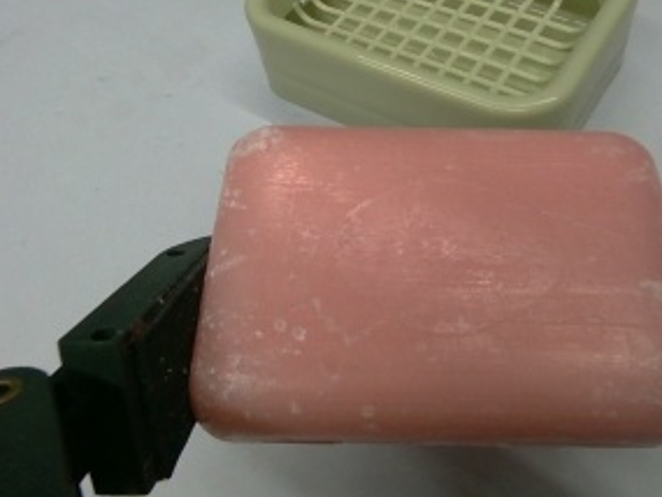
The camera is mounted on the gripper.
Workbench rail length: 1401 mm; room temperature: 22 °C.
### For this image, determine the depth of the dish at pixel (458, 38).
That's 17.4 centimetres.

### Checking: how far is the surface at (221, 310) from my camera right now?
The camera is 7.5 centimetres from the surface at (221, 310).

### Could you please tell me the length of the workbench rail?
The workbench rail is 1401 mm long.

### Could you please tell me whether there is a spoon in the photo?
No, there isn't.

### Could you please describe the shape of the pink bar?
A rectangular block with rounded corners.

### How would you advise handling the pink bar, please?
Grip it firmly but gently by its sides.

